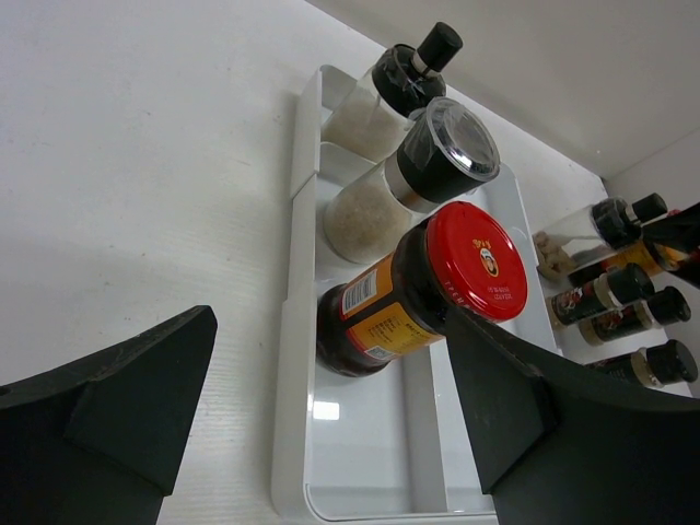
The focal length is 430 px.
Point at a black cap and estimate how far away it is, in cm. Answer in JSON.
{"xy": [672, 363], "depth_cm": 39.1}
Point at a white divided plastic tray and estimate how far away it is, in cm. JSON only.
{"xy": [373, 448], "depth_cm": 29.1}
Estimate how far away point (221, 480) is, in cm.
23.3
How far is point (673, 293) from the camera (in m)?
0.452
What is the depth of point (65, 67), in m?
0.287
